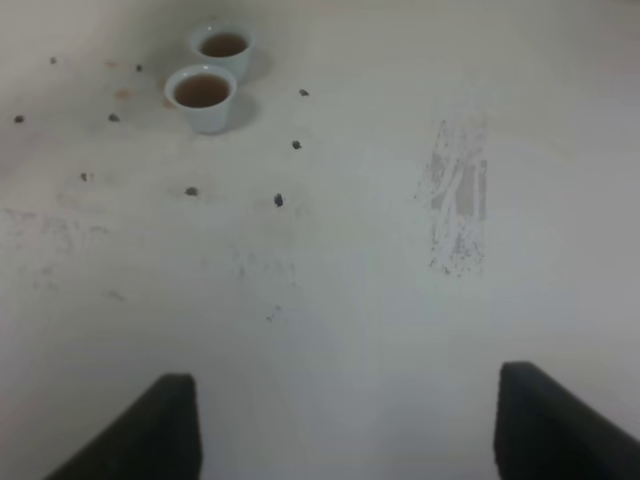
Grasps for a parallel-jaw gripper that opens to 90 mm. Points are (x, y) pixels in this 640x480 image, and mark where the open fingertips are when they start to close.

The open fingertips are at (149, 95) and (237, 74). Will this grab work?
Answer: No

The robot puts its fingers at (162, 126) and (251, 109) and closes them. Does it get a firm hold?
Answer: Yes

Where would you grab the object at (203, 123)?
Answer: [[160, 117], [250, 103]]

